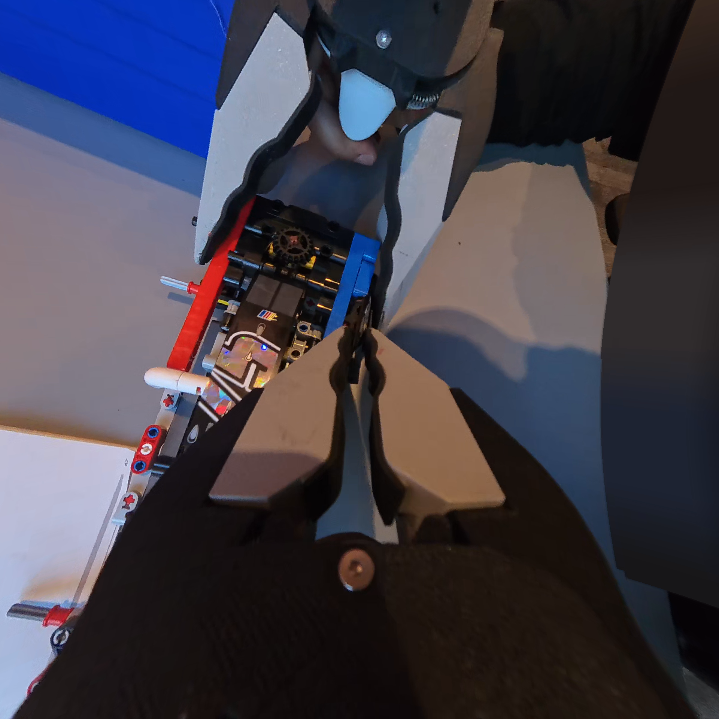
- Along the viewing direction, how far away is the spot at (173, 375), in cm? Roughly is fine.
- 12 centimeters
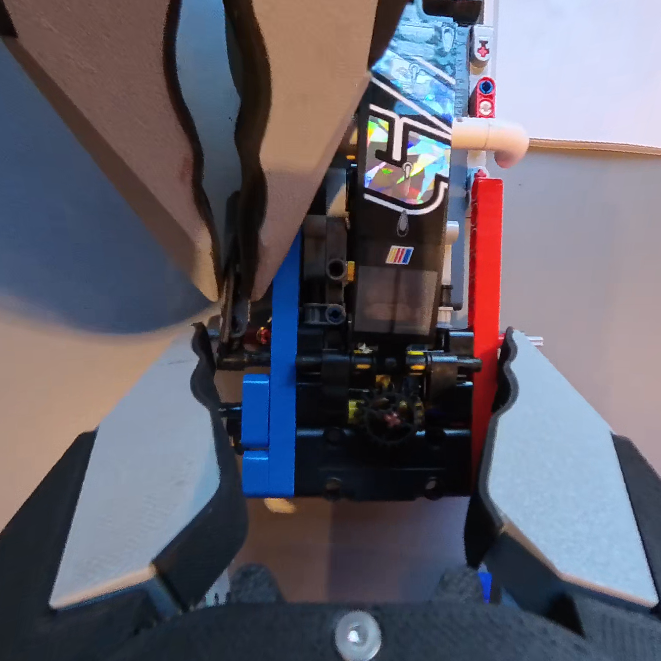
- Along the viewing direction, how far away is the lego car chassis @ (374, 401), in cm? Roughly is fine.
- 11 centimeters
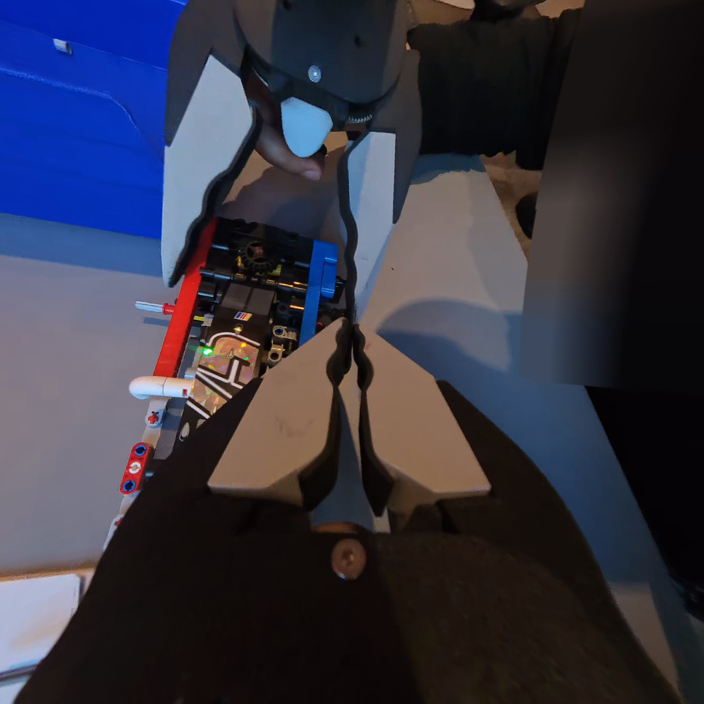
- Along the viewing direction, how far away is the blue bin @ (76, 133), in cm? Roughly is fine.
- 13 centimeters
